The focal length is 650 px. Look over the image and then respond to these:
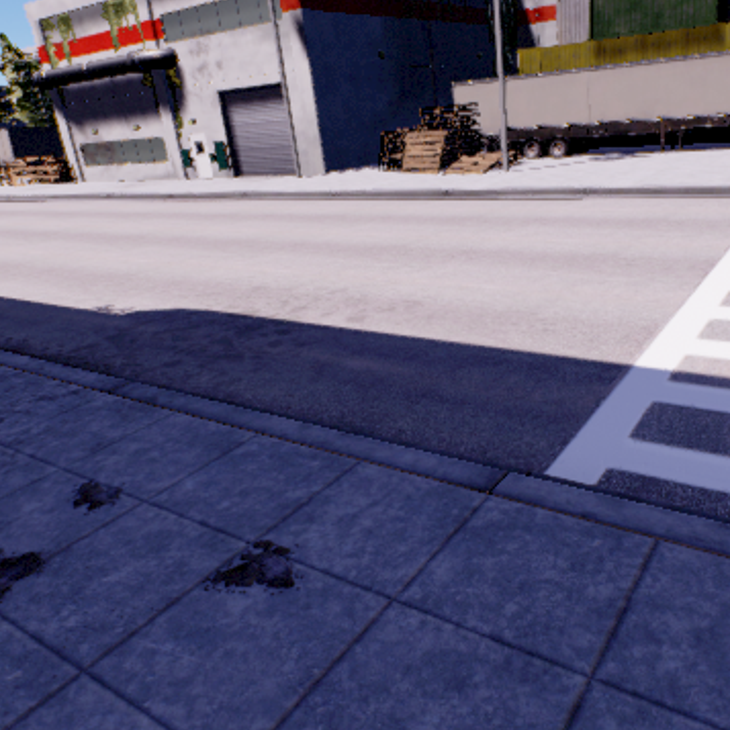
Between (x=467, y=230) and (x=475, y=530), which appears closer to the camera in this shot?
(x=475, y=530)

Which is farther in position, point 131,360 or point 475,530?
point 131,360

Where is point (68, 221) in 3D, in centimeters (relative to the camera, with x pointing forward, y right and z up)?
(2720, -1153, 570)

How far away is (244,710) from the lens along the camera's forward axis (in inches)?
137

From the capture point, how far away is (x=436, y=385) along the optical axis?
7.58m

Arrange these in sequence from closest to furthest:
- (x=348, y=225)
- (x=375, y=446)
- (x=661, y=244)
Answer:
(x=375, y=446)
(x=661, y=244)
(x=348, y=225)

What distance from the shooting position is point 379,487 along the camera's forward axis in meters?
5.23

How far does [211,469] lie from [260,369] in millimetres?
3061

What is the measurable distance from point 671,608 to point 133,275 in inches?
568

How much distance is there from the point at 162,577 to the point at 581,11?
130 feet

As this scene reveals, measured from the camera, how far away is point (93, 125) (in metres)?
44.0

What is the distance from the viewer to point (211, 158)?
3797 cm

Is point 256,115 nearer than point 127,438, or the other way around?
point 127,438

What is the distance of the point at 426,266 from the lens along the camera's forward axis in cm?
1312

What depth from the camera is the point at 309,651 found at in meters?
3.77

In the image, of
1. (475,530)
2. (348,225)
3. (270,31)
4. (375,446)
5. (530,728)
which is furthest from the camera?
(270,31)

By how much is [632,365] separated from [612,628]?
4.46 metres

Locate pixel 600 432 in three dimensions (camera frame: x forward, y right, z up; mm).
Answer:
(6036, 2254, -639)

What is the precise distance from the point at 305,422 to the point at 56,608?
3.00 meters

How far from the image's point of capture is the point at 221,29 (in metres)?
34.4

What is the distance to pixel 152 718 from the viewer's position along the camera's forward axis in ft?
11.6

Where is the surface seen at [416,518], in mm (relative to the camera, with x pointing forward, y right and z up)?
(4773, 392, -1109)

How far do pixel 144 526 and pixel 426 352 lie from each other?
4424mm
